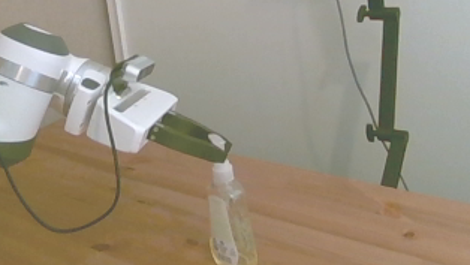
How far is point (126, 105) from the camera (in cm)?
78.9
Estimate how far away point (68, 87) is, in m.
0.799
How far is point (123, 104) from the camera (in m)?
0.791
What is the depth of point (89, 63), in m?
0.816
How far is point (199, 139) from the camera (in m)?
0.771
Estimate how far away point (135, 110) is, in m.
0.776
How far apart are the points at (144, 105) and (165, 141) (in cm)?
6.2
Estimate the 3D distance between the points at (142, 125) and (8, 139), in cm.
16.3
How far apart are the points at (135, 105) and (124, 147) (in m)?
0.087
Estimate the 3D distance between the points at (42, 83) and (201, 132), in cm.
23.0
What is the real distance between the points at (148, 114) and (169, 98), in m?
0.106
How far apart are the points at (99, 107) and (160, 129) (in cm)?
9.0
